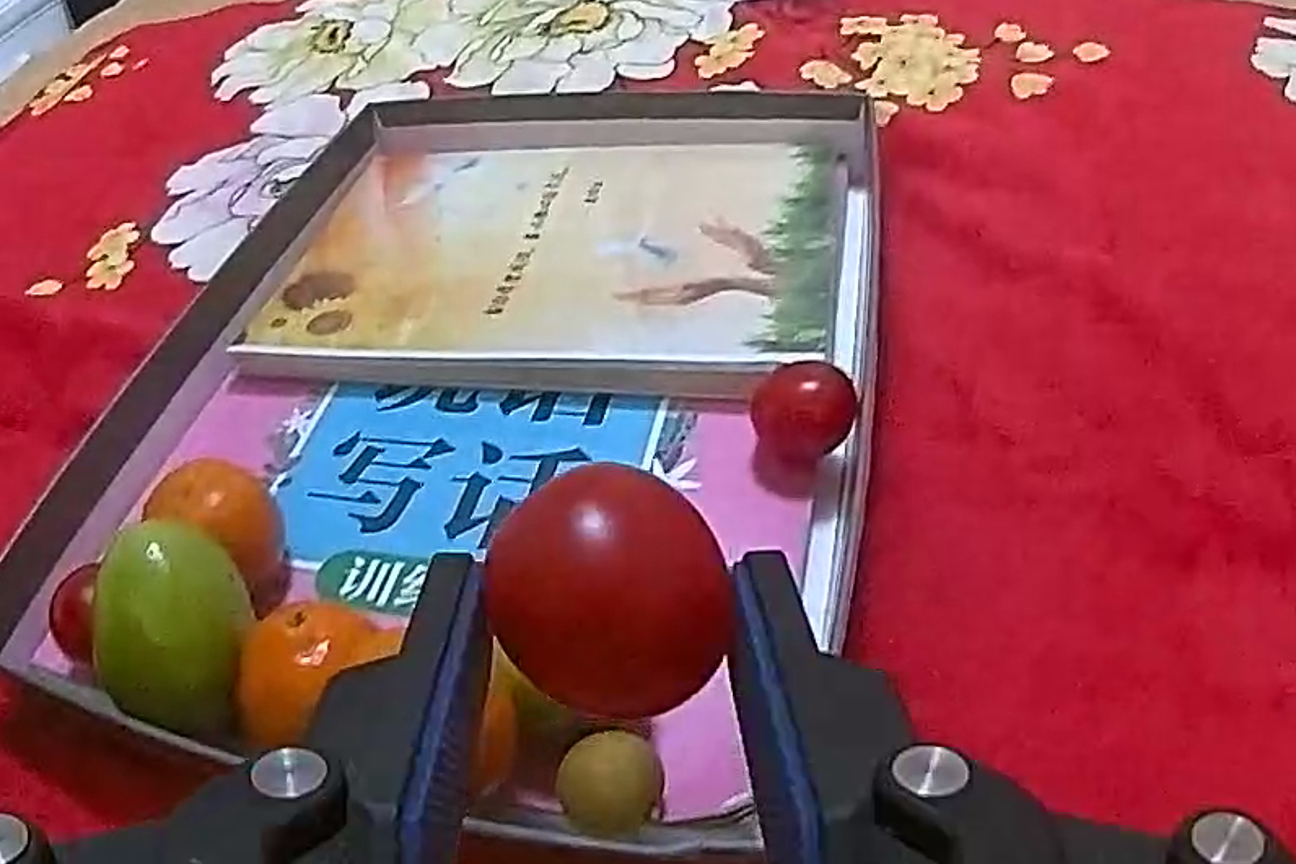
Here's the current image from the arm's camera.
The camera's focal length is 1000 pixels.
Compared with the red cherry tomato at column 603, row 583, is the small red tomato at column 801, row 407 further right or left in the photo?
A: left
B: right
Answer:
B
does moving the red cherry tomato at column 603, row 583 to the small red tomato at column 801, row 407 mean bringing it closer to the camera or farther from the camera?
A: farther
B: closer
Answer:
A
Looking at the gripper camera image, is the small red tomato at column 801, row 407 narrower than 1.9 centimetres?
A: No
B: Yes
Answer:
A
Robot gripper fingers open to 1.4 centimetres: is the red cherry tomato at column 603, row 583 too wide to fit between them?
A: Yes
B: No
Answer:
A
